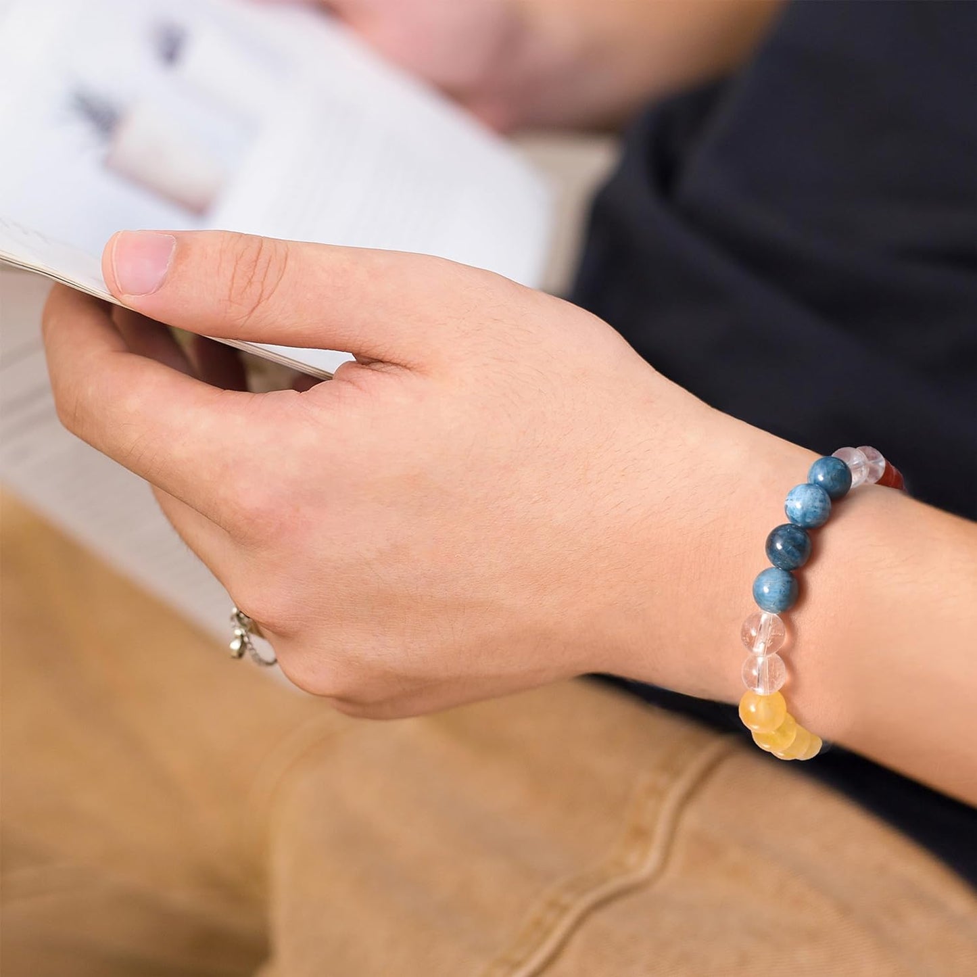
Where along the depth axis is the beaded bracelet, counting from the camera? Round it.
27 cm.

